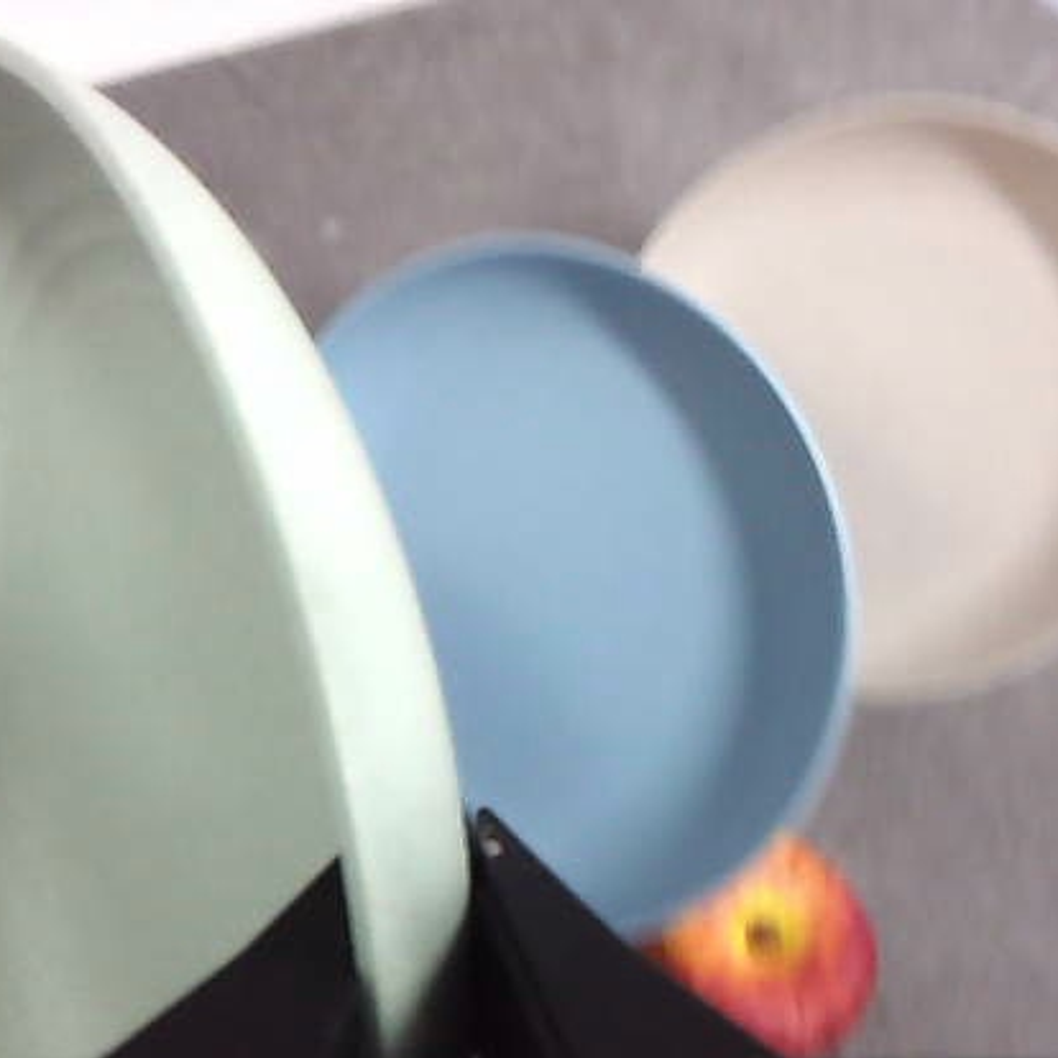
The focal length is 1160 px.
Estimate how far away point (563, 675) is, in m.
0.323
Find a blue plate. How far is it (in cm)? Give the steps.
Pixel: (606, 486)
Edge pixels: (519, 238), (725, 875)
Apparent span = sqrt((725 - 519)^2 + (875 - 238)^2) = 669 px
True span: about 17.0 cm
Depth = focal length * true span / apparent span = 1160 * 17.0 / 669 = 29.5 cm
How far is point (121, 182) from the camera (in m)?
0.106
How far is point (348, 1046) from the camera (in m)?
0.089
